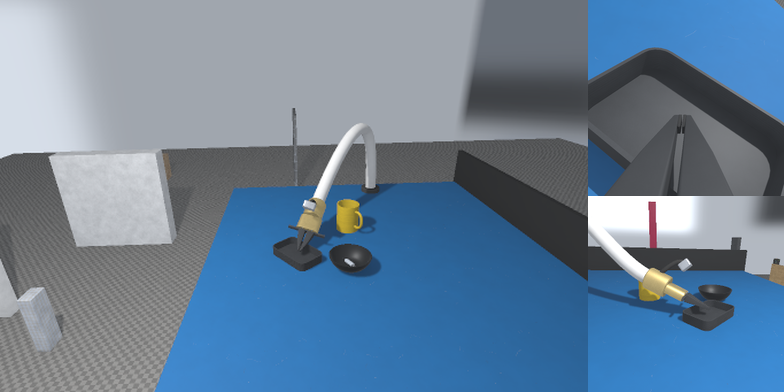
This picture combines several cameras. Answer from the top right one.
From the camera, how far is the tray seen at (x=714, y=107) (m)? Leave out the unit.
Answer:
0.179
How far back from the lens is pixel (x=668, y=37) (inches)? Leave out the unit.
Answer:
9.6
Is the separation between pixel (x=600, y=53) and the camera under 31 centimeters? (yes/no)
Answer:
yes
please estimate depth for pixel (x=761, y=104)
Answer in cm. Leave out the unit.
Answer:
19.7
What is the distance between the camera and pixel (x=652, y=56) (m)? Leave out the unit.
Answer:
0.184
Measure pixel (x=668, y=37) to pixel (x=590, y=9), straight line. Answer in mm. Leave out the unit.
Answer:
110
